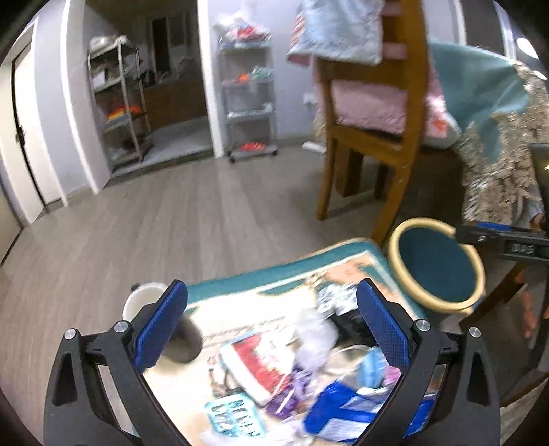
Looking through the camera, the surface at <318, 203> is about 85.8 centimetres away.
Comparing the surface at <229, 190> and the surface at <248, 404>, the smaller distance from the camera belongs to the surface at <248, 404>.
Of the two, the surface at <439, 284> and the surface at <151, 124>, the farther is the surface at <151, 124>.
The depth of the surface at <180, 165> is 148.0 centimetres.
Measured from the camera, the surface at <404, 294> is 31.5 centimetres away.
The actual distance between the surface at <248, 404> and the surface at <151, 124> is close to 355.7 centimetres.
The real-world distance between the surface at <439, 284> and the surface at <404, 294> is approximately 26.5 centimetres.
